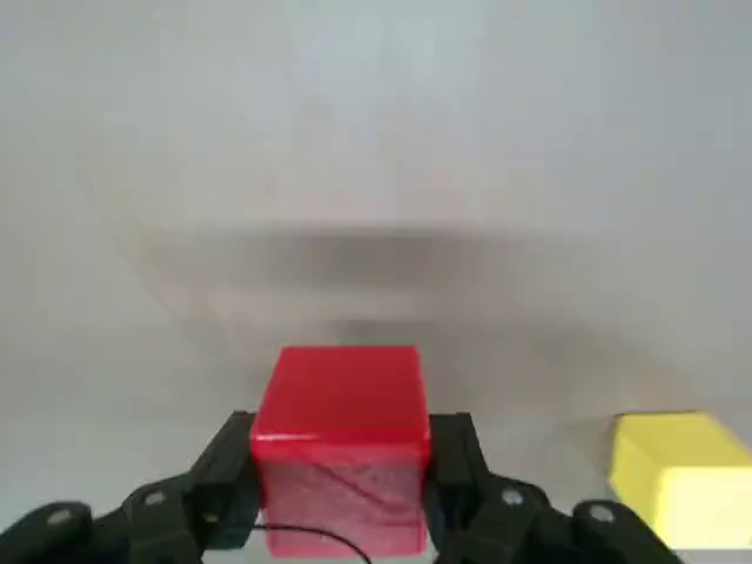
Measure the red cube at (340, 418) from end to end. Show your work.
Actual span: about 5.7 cm
Edge pixels: (340, 346), (340, 536)
Span in the image = 536 - 346 = 190 px
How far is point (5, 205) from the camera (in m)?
0.231
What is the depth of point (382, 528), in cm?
12.5
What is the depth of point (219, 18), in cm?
20.6
